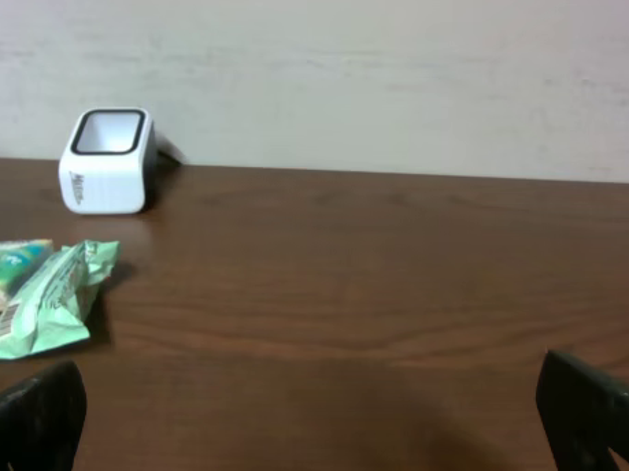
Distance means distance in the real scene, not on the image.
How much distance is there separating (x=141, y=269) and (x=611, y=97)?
0.564 meters

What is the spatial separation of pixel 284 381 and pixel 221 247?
0.581ft

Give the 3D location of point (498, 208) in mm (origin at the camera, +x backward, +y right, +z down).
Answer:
(-522, 213, -31)

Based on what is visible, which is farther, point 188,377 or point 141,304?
point 141,304

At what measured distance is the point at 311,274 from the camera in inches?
15.82

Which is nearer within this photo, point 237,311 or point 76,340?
point 76,340

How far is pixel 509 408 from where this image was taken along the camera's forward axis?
28.5cm

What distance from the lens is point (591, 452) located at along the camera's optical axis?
84 mm

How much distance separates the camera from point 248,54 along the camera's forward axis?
524 millimetres

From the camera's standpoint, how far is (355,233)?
1.519 ft

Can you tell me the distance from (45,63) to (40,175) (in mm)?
139

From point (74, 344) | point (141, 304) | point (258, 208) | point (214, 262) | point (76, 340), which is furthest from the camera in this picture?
point (258, 208)

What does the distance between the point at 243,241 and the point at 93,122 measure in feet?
0.748

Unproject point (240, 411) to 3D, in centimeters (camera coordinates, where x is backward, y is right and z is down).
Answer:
(-27.6, -4.6, 11.0)

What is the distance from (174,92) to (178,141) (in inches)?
2.54

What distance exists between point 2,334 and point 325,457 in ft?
0.750

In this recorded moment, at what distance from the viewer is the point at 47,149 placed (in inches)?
23.50

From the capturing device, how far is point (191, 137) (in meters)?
0.581

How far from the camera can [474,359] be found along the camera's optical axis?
12.62 inches

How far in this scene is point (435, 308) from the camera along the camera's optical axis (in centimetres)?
36.6

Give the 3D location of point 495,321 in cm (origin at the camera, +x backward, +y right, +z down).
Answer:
(-35.6, 14.3, 6.8)

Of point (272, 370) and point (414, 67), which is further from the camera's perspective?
point (414, 67)

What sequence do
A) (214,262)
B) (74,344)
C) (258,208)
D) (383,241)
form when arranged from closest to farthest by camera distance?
(74,344) < (214,262) < (383,241) < (258,208)
